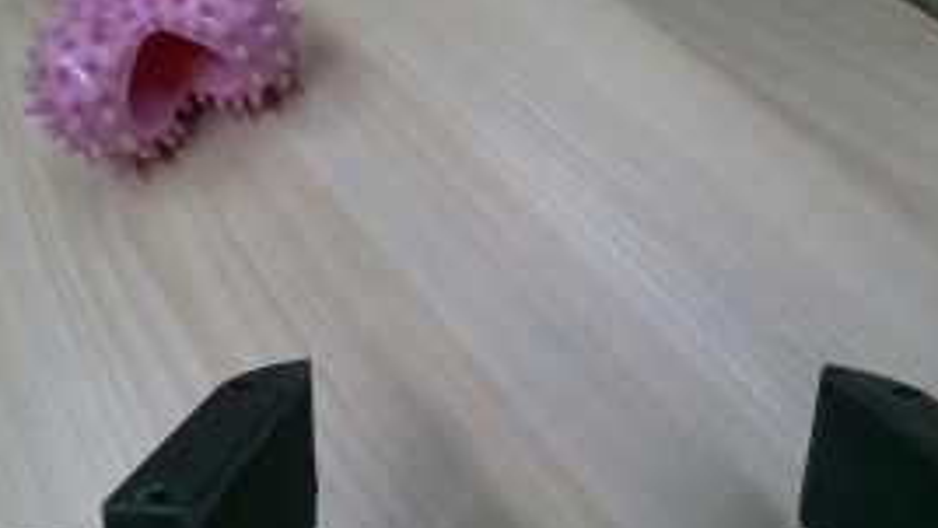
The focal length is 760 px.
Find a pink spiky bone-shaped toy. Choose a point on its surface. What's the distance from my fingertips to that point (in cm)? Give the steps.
Where the fingertips would meet: at (545, 397), depth ≈ 11.2 cm
Pink spiky bone-shaped toy: at (169, 36), depth ≈ 16.1 cm
Forward = object depth − fingertip depth = 16.1 − 11.2 = 4.9 cm
Right of the fingertips ≈ -7.6 cm
Down from the fingertips ≈ -7.4 cm
Distance = √(forward² + right² + down²) = √(4.9² + (-7.6)² + (-7.4)²) = 11.7 cm
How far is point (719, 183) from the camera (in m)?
0.144
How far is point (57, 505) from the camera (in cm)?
13.7
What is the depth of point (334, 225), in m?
0.155
